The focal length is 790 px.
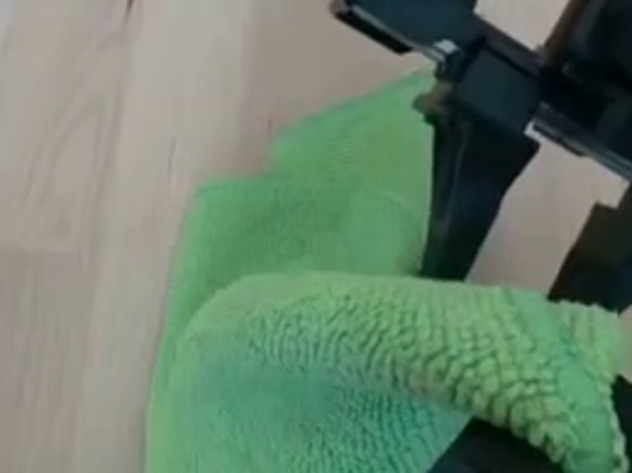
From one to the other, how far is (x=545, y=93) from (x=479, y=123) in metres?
0.02

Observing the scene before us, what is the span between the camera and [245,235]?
0.32m

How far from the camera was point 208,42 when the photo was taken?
14.22 inches

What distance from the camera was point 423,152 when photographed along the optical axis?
0.35m

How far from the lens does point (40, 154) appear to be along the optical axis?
1.070 feet

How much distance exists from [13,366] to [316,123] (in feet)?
0.49

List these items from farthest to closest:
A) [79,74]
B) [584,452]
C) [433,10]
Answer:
1. [79,74]
2. [433,10]
3. [584,452]

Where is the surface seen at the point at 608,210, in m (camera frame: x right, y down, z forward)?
(0.099, -0.009, 0.257)

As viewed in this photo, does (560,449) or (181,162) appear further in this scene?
(181,162)

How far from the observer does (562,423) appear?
7.7 centimetres

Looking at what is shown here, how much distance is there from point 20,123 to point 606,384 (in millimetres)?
288

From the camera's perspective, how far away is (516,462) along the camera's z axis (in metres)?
0.07

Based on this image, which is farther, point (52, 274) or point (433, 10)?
point (52, 274)

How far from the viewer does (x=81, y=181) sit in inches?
12.80

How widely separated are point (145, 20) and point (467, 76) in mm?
186

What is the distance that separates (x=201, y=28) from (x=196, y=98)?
35mm

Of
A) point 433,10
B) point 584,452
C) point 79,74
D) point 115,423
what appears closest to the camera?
point 584,452

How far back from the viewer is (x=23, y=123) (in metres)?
0.33

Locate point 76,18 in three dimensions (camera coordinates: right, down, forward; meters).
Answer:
(-0.094, -0.089, 0.352)

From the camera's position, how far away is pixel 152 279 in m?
0.32

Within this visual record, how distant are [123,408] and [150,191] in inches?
3.34

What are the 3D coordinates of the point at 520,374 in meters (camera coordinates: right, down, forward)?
(0.023, 0.015, 0.085)

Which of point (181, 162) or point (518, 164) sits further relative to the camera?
point (181, 162)
